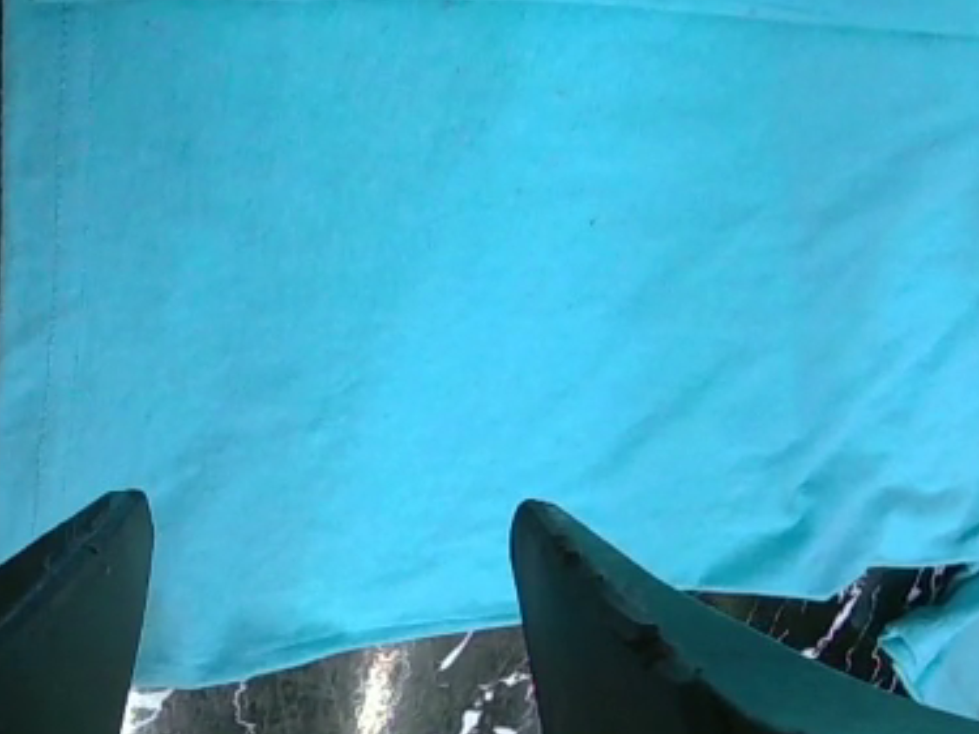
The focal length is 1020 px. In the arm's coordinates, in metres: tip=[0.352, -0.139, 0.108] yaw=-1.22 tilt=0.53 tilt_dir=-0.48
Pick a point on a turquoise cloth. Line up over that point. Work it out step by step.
Turquoise cloth: pixel (800, 299)
Spot straight below the gripper: (165, 274)
Gap right in the image ≈ 0.189 m
Gap up in the image ≈ -0.035 m
Image right, in the arm's axes = (cos(yaw), sin(yaw)) = (cos(-1.22), sin(-1.22)) = (0.344, -0.939)
Image up, in the arm's axes = (-sin(yaw), cos(yaw)) = (0.939, 0.344)
Move = gap right × image right + gap up × image up = 0.189 × (0.344, -0.939) + (-0.035) × (0.939, 0.344) = (0.032, -0.190) m
Target = tip + move = (0.352, -0.139) + (0.032, -0.190) = (0.384, -0.329) m
Length of the move = √(0.032² + (-0.190)²) = 0.193 m
Lined up to begin with (within 0.02 m)? 0.193 ≥ 0.02, so no
